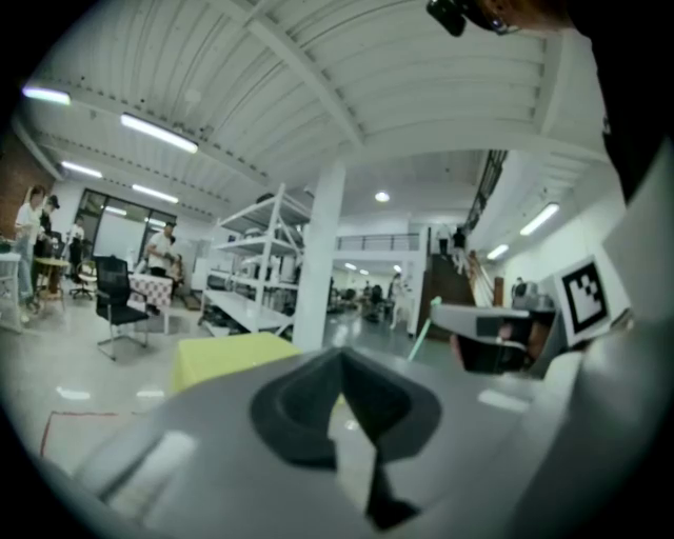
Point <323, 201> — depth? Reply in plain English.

1.69 m.

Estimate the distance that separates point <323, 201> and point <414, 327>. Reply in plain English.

~2.61 m

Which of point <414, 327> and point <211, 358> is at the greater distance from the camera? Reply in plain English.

point <414, 327>

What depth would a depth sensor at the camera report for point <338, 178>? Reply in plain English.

Its depth is about 1.79 m.

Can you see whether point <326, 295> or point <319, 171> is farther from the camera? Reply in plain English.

Point <319, 171> sits farther back.

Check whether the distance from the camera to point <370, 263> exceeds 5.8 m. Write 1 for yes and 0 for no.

1

